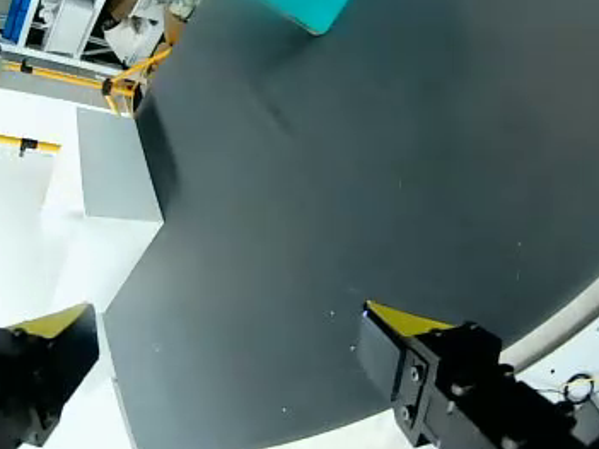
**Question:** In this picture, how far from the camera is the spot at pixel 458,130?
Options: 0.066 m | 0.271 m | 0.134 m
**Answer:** 0.271 m

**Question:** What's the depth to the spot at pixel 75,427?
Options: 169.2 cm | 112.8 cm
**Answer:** 112.8 cm

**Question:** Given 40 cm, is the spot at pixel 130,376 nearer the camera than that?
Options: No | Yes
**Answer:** No

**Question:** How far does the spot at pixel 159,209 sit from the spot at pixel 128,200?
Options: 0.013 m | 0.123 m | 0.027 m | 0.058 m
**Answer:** 0.058 m

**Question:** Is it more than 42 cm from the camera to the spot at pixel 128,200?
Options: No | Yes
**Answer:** Yes

